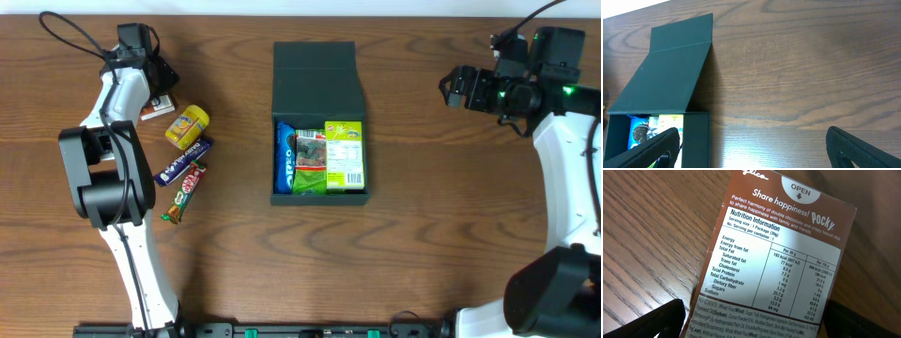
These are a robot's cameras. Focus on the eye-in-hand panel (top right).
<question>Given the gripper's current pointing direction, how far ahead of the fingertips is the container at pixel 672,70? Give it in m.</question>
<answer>About 0.249 m.</answer>
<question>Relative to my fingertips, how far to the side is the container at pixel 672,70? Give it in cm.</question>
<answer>Left: 17.7 cm.</answer>
